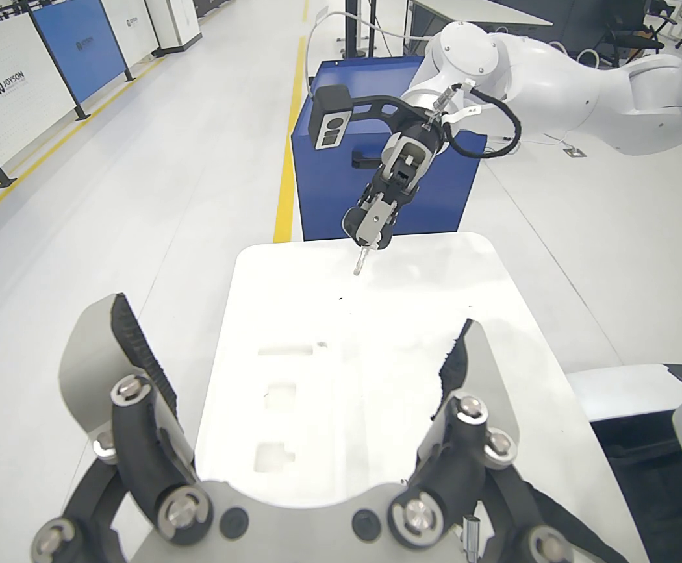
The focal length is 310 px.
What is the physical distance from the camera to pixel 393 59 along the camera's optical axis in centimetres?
110.1

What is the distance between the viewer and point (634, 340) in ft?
4.28

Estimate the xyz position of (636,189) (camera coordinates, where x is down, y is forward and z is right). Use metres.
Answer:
(-0.566, 2.052, 1.823)

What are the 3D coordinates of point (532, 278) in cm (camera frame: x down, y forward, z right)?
(-1.3, 154.9, 89.3)

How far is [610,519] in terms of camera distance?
0.38 m

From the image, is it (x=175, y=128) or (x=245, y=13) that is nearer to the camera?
(x=175, y=128)

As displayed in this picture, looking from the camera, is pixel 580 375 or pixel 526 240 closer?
pixel 580 375

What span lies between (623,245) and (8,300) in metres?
3.28

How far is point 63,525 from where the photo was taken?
0.178ft

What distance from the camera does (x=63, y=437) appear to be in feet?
3.15

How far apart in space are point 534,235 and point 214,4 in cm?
746.1

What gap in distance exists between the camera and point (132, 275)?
1.55 m

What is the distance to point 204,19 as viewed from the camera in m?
6.18

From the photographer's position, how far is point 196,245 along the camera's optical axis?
1.71 metres

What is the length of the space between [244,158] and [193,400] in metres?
1.94

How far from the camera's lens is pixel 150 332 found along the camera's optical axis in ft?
4.28

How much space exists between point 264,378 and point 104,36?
5401 millimetres

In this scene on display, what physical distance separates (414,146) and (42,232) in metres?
2.57

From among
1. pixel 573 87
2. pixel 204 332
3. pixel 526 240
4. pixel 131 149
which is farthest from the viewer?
pixel 131 149

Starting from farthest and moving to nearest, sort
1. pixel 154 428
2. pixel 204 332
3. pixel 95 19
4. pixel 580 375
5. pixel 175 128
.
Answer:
pixel 95 19 > pixel 175 128 > pixel 204 332 > pixel 580 375 > pixel 154 428

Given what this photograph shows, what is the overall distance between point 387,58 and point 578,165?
5.977 ft

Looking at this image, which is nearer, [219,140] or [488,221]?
[488,221]

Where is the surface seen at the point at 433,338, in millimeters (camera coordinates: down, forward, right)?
(105, 583, 168)
